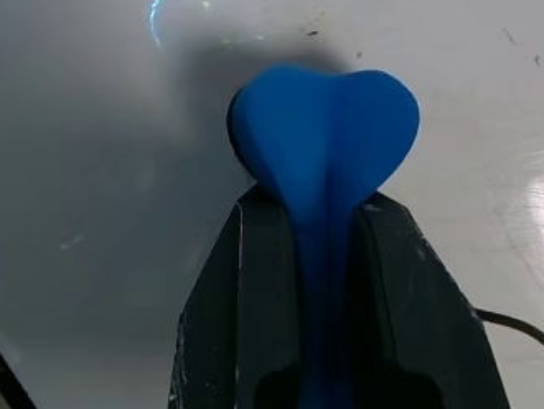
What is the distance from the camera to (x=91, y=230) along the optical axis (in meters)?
0.14

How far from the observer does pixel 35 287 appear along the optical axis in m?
0.14

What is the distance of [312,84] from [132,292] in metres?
0.06

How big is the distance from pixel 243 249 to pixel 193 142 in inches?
1.82

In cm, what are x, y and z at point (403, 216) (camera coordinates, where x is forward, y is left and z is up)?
(10.6, -2.1, -0.2)

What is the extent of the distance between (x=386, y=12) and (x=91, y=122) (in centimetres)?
6.6

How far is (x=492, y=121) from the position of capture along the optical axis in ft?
0.43

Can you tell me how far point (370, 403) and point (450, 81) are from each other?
71mm

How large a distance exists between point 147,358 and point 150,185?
39 mm

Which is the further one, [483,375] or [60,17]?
[60,17]

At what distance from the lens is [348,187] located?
0.11 metres

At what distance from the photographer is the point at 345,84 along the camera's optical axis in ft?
0.38

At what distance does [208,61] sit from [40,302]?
0.07 metres

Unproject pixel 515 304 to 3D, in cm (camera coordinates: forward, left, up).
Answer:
(13.9, -5.1, -2.1)

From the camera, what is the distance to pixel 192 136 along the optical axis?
0.449 feet

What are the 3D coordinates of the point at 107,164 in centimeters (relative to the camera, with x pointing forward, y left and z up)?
(13.9, 3.5, 0.9)

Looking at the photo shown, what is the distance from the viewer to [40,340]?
145 mm

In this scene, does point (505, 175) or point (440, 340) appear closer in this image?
point (440, 340)

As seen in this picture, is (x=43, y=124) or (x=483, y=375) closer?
(x=483, y=375)

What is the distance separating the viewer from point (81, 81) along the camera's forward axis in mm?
136

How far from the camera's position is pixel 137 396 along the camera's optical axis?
0.15m
